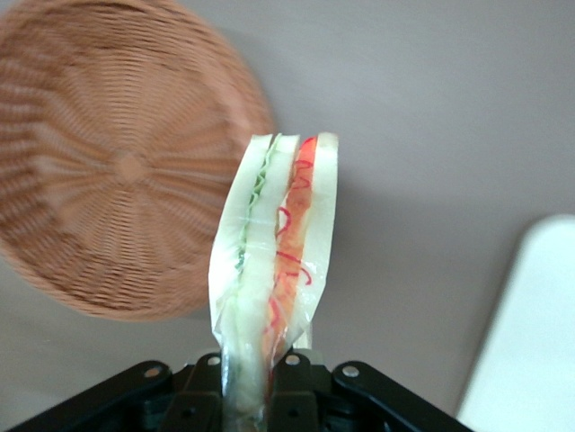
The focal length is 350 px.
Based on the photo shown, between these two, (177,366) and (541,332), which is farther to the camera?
(177,366)

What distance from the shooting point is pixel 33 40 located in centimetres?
30.0

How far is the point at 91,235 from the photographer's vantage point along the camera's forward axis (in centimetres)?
36.5

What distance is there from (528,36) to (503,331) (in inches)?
10.73

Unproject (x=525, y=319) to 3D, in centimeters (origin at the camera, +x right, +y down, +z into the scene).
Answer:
(23.4, 9.8, 34.4)

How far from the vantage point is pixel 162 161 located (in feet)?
1.106

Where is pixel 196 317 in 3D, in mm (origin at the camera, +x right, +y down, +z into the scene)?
(-106, 109, 392)

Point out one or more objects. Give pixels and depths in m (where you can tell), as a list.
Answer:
- basket (108,172): 0.345 m
- clear-wrapped sandwich (274,253)

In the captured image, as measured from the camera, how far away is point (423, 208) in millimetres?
333

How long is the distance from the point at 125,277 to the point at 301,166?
0.286 m

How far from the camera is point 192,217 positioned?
34.7 cm

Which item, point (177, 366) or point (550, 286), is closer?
point (550, 286)

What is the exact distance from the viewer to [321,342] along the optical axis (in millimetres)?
382

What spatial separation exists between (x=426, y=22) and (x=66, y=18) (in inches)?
11.94

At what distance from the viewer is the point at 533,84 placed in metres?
0.296

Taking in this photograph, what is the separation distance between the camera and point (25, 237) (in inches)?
13.69

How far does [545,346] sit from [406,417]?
35.3 cm

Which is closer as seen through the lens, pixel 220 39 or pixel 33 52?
pixel 220 39
